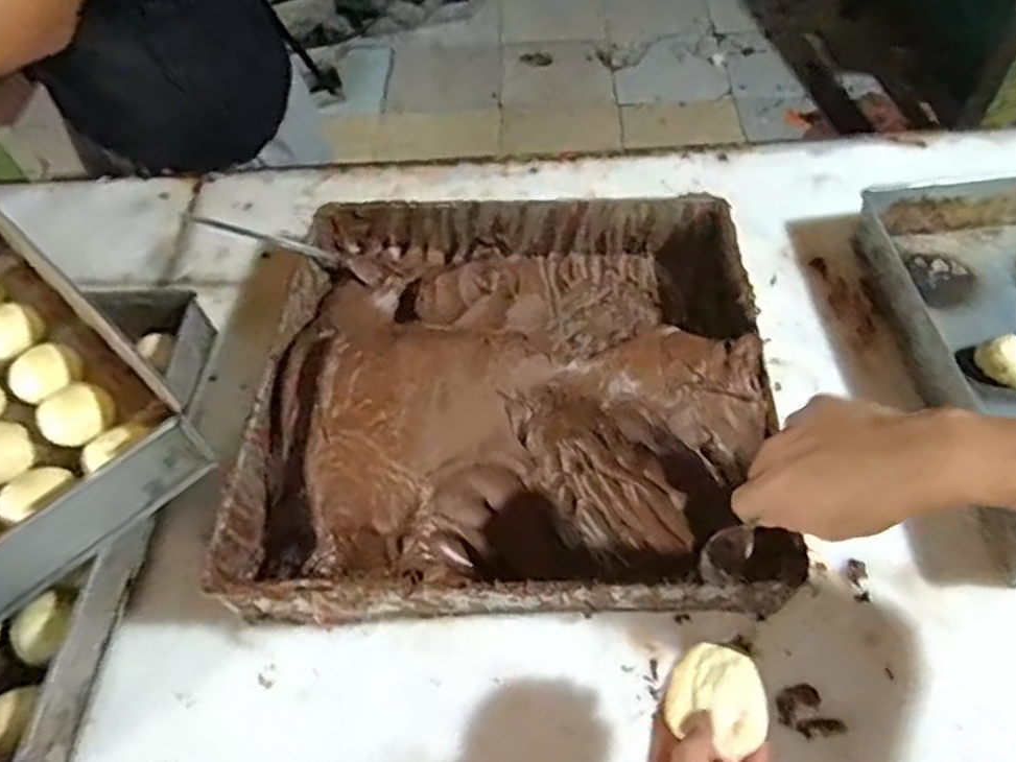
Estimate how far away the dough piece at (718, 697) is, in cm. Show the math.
Edge pixels: (723, 645), (723, 761)
Physical size ≈ 6.6 cm
Size in pixels = 761 − 645 = 116 px
Focal length ≈ 730 px
Distance from the camera = focal length × physical size ÷ size in pixels = 730 × 6.6 ÷ 116 = 41.5 cm
